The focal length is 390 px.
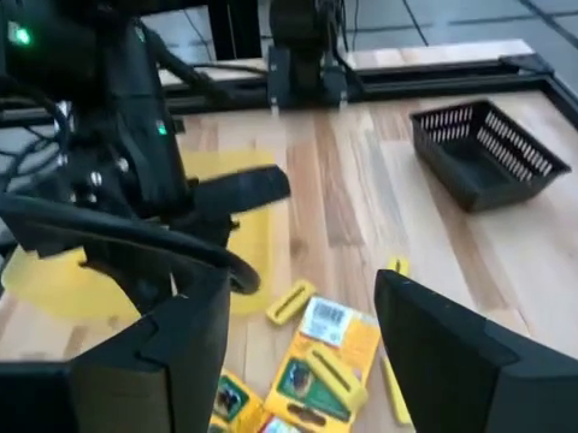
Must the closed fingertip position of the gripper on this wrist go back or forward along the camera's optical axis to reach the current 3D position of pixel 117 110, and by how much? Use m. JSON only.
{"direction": "forward", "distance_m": 0.108}

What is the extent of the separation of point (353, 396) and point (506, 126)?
385 mm

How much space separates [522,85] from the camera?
0.631 metres

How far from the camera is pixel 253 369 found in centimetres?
34.8

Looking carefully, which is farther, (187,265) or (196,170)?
(196,170)

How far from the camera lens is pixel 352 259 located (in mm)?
427

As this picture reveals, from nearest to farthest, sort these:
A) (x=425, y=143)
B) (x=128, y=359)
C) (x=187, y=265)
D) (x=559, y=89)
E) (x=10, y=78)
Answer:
(x=128, y=359)
(x=10, y=78)
(x=187, y=265)
(x=425, y=143)
(x=559, y=89)

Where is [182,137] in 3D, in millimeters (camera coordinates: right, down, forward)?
(-163, -121, 591)

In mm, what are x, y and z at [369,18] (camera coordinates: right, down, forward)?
(593, -1476, 2948)

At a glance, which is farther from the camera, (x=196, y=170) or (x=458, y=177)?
(x=196, y=170)

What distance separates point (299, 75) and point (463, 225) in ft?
1.075

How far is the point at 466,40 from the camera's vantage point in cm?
261.9

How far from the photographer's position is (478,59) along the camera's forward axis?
0.678 m

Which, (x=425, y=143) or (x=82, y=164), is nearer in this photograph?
(x=82, y=164)

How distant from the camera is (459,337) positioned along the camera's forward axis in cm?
6.9

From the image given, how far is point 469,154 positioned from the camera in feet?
1.760

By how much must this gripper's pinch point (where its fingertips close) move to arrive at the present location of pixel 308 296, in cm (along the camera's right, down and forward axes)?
(1.5, 6.0, 28.0)

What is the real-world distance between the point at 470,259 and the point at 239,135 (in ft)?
1.169

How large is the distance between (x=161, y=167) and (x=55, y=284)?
0.286 m

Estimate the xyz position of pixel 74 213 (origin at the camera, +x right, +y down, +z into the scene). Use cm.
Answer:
(-7.8, -0.1, 13.6)

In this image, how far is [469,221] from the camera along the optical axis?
17.98 inches

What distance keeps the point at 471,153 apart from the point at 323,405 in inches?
15.39

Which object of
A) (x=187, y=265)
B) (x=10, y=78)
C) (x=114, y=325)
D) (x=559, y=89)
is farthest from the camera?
(x=559, y=89)

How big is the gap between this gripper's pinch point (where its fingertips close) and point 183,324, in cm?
4.5

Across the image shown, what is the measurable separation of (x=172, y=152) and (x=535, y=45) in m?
2.992

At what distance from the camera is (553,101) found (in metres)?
0.608

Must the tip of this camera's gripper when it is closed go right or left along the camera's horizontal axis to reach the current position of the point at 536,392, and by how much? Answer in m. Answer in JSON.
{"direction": "right", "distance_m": 0.028}
